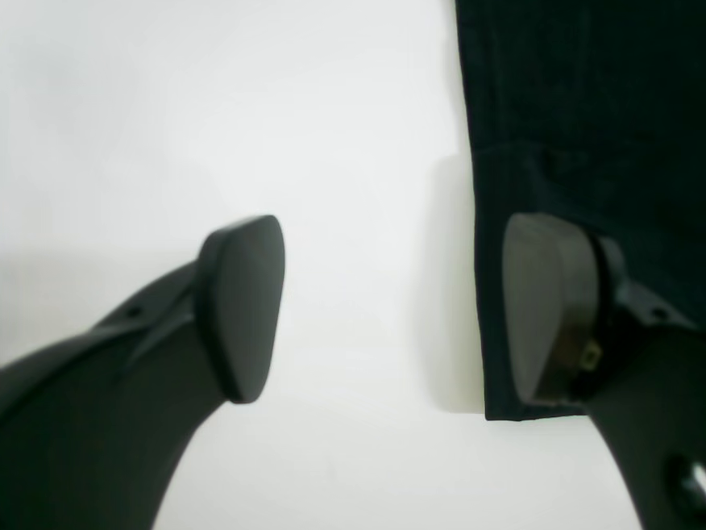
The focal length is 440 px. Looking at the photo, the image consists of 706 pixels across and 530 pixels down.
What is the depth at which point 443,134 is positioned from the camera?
20.9 cm

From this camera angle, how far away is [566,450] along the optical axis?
0.19 m

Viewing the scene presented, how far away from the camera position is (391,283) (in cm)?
21.6

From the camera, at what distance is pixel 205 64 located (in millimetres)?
248

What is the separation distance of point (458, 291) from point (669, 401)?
0.466ft

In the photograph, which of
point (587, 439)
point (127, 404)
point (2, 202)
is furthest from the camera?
point (2, 202)

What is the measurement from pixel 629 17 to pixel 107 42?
10.84 inches

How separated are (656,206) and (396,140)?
0.12 metres

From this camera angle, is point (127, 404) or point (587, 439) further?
point (587, 439)

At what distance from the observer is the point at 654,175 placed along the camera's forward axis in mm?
183

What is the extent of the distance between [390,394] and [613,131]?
16.2cm

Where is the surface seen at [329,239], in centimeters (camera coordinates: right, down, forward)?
(-1.1, -1.3, 22.6)

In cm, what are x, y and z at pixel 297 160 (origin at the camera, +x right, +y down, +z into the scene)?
(-2.7, -5.4, 23.1)

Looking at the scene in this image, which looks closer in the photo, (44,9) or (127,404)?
(127,404)

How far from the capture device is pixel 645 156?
184mm

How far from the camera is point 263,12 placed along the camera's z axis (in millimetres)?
238

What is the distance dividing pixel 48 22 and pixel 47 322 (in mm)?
175

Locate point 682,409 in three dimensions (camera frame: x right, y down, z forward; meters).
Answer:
(0.051, 0.022, 0.062)

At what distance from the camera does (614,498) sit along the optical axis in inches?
7.09

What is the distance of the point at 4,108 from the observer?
0.28 meters

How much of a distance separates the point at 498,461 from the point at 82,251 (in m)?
0.24

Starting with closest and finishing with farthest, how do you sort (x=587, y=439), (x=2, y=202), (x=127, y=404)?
(x=127, y=404), (x=587, y=439), (x=2, y=202)

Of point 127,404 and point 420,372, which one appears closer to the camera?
point 127,404
